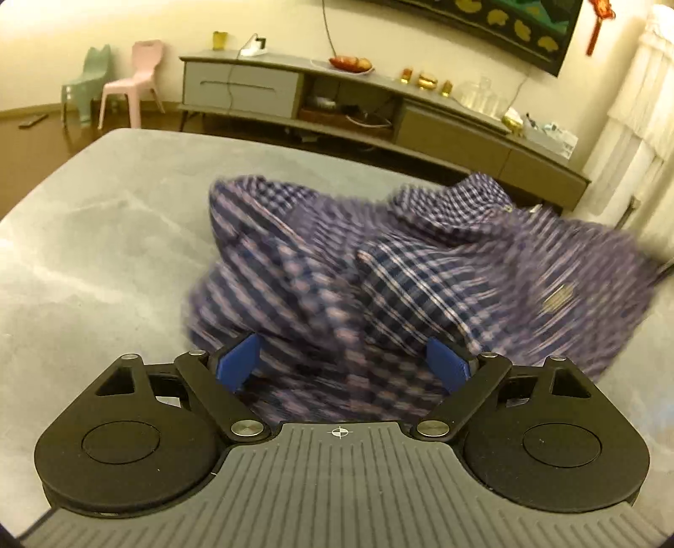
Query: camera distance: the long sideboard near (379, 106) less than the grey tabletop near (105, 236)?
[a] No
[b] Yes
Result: a
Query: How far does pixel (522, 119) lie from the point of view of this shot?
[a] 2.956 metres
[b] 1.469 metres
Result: b
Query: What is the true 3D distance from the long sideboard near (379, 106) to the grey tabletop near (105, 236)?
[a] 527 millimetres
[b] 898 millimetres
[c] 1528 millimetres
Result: c
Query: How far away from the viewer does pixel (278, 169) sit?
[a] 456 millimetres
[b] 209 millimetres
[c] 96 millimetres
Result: a
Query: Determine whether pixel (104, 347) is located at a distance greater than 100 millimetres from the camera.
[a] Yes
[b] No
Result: a
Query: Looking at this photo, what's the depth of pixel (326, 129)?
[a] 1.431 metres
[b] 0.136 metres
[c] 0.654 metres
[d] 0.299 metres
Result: a
